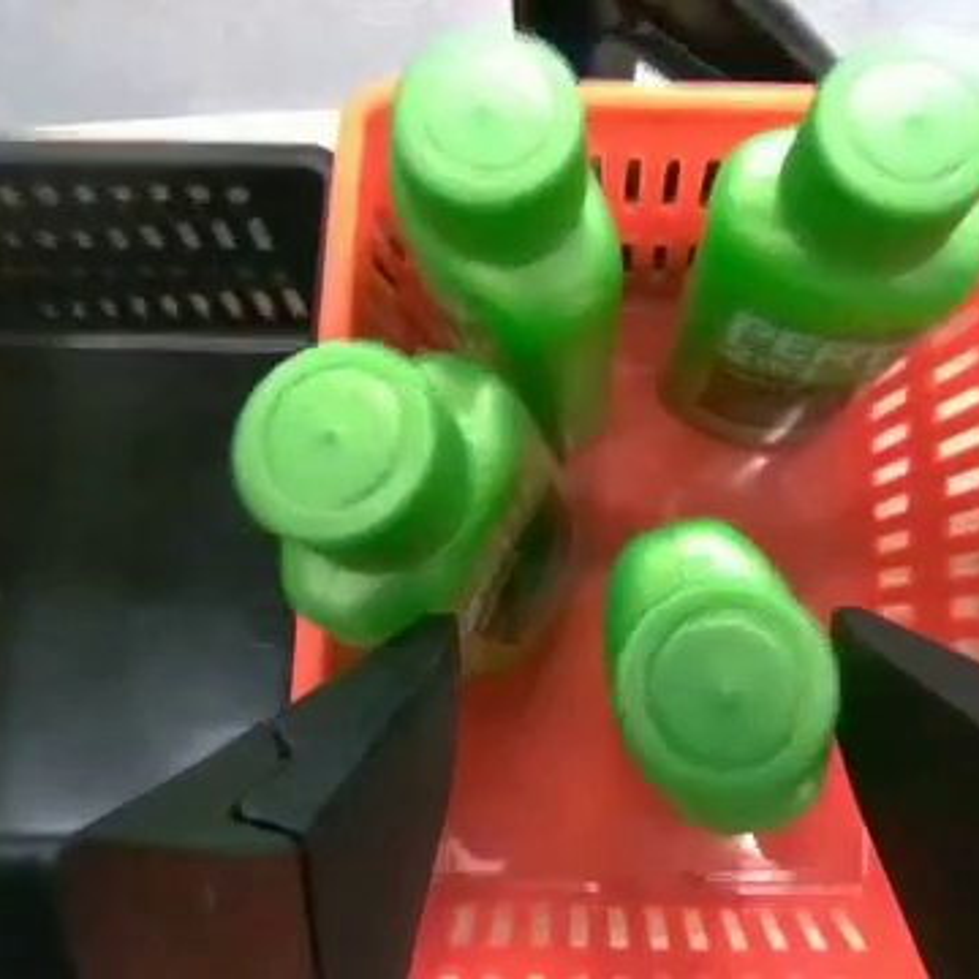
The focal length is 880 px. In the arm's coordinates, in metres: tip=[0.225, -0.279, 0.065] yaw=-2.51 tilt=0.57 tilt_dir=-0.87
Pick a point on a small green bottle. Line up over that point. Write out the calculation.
Small green bottle: at (716, 643)
Where the gripper would land: (657, 638)
Gap right in the picture ≈ 0.004 m
Gap up in the picture ≈ -0.002 m
Picture right, in the arm's axes = (cos(yaw), sin(yaw)) = (cos(-2.51), sin(-2.51)) = (-0.807, -0.590)
Picture up, in the arm's axes = (-sin(yaw), cos(yaw)) = (0.590, -0.807)
Move = gap right × picture right + gap up × picture up = 0.004 × (-0.807, -0.590) + (-0.002) × (0.590, -0.807) = (-0.004, -0.001) m
Target = tip + move = (0.225, -0.279) + (-0.004, -0.001) = (0.221, -0.280) m
Length of the move = √((-0.004)² + (-0.001)²) = 0.004 m
Lined up already (within 0.02 m)? 0.004 < 0.02, so yes
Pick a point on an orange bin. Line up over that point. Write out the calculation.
Orange bin: at (898, 512)
Where the gripper would land: (657, 638)
Gap right in the picture ≈ 0.049 m
Gap up in the picture ≈ 0.026 m
Picture right, in the arm's axes = (cos(yaw), sin(yaw)) = (cos(-2.51), sin(-2.51)) = (-0.807, -0.590)
Picture up, in the arm's axes = (-sin(yaw), cos(yaw)) = (0.590, -0.807)
Move = gap right × picture right + gap up × picture up = 0.049 × (-0.807, -0.590) + 0.026 × (0.590, -0.807) = (-0.024, -0.050) m
Target = tip + move = (0.225, -0.279) + (-0.024, -0.050) = (0.201, -0.329) m
Length of the move = √((-0.024)² + (-0.050)²) = 0.055 m
Lined up already (within 0.02 m)? 0.055 ≥ 0.02, so no
